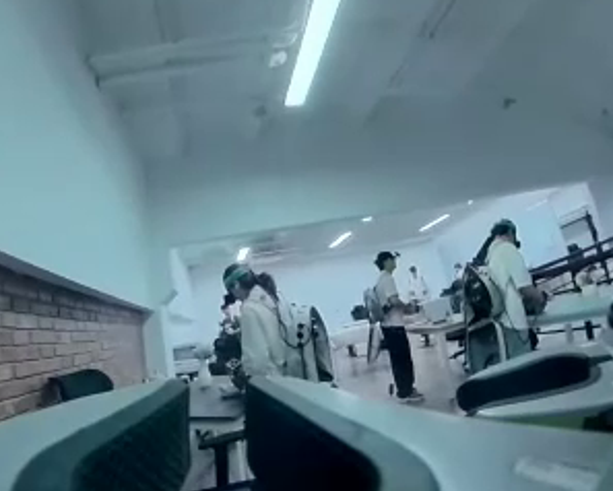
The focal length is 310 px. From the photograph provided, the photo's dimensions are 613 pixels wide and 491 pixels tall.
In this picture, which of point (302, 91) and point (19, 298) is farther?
point (302, 91)

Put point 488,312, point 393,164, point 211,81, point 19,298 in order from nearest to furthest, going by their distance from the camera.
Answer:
1. point 19,298
2. point 488,312
3. point 211,81
4. point 393,164

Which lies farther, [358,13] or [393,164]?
[393,164]

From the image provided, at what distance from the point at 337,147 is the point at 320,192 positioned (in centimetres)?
66.1

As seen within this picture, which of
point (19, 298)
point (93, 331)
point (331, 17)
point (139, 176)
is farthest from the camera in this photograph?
point (139, 176)

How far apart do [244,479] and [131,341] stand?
5.032 feet

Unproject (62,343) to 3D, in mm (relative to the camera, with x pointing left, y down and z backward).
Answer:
(1033, 463, -1062)

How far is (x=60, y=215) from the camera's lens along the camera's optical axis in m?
0.960

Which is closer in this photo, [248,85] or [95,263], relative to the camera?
[95,263]

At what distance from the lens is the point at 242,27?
2050 millimetres

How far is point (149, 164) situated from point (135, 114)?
2.839ft

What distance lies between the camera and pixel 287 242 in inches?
177.51

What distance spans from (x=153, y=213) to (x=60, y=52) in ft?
7.196

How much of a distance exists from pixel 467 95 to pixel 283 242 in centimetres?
353.7

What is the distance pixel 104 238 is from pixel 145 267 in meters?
1.203

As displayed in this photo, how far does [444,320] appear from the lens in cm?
361.8

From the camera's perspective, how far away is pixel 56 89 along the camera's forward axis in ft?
3.111

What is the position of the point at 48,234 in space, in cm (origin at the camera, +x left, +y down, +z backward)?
(89.0, -3.1, -84.3)

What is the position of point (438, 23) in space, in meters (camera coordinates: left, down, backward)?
(-1.388, -2.045, -2.654)

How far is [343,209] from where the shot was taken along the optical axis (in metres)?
3.705

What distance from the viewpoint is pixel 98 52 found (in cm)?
155.9

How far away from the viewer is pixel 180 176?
10.489 ft

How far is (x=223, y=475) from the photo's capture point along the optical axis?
121.7cm
